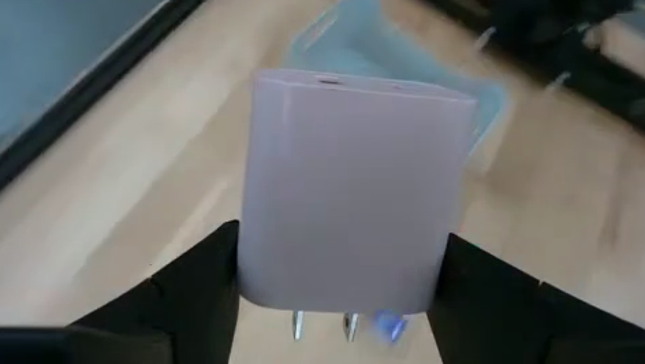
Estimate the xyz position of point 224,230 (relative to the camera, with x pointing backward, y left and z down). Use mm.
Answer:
(-99, 22, 11)

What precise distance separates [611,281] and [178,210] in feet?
1.497

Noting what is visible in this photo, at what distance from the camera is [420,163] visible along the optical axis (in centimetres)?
8.6

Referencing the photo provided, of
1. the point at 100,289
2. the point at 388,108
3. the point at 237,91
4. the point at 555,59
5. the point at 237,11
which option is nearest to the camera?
the point at 388,108

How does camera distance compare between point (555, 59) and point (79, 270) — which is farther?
point (555, 59)

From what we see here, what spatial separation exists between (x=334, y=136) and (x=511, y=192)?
47.4 cm

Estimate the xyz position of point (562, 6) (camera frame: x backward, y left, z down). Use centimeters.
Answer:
(-52.5, -27.6, -20.4)

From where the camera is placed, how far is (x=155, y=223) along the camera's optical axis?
1.292 feet

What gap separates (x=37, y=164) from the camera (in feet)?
1.263

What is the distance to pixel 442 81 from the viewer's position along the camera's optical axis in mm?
492

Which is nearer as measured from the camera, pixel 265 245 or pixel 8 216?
pixel 265 245

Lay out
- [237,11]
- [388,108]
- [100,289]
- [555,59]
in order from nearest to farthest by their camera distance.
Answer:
[388,108], [100,289], [237,11], [555,59]

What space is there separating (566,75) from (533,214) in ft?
0.666

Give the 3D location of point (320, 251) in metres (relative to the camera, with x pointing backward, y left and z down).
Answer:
(-0.089, 0.001, 0.014)

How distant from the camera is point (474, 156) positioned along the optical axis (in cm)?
51.5

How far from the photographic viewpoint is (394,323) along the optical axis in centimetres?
39.5

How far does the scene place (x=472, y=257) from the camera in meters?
0.088

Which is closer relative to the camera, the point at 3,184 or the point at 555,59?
the point at 3,184

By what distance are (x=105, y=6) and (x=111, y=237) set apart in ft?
4.592

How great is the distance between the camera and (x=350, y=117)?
8.2cm

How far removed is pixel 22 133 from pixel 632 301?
0.629 metres

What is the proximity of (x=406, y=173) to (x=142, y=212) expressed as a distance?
35.9 centimetres

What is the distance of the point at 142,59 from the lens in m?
0.456
